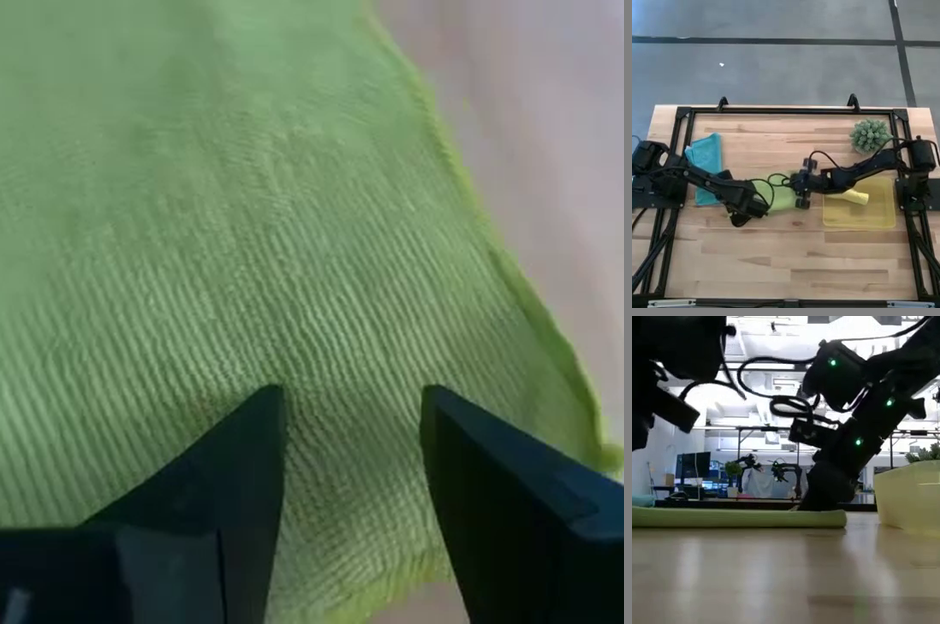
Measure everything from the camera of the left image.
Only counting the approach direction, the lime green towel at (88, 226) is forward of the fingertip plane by 2.2 centimeters.
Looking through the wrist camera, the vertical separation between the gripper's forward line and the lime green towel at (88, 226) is 3.2 centimeters up.
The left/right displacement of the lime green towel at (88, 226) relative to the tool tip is 5.5 centimeters to the left.
